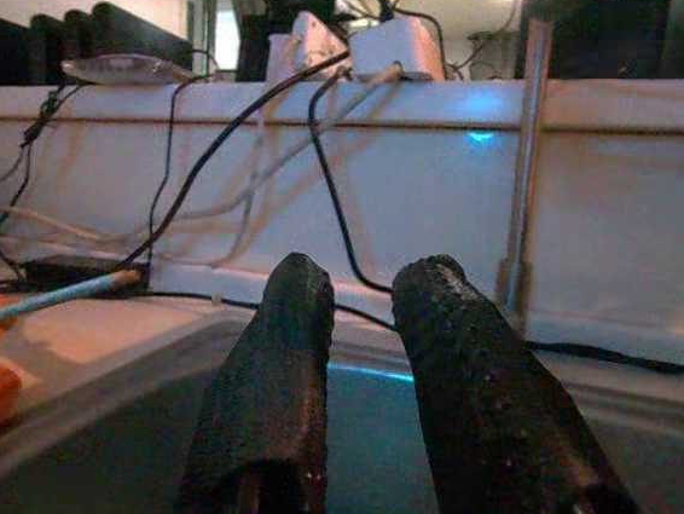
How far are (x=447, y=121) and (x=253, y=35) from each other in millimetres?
264

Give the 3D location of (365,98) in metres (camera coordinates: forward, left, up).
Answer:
(0.432, -0.021, 0.142)

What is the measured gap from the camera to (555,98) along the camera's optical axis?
380 millimetres

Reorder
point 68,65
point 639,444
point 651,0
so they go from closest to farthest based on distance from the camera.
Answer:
point 639,444 → point 651,0 → point 68,65

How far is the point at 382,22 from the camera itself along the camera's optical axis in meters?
0.41

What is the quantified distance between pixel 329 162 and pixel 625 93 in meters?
0.25

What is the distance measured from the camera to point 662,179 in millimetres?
386

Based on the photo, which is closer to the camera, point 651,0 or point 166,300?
point 651,0

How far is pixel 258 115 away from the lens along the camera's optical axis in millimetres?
452

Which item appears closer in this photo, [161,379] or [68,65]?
[161,379]

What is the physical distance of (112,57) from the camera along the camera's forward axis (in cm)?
48.3

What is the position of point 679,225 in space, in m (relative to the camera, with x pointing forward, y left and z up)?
(0.390, -0.267, 0.025)

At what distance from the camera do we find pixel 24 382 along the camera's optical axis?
12.68 inches

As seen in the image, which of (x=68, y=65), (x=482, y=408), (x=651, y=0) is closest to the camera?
(x=482, y=408)

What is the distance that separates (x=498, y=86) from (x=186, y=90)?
1.014ft

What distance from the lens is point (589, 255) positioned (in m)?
0.42

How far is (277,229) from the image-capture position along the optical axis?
1.674 feet

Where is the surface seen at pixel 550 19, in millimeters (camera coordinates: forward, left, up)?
(333, -143, 163)

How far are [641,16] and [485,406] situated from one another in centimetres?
45.2

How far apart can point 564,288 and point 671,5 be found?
0.789ft

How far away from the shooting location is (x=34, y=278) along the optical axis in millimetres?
543

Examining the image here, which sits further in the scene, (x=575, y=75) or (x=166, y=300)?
(x=166, y=300)

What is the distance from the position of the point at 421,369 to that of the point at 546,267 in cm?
38.5
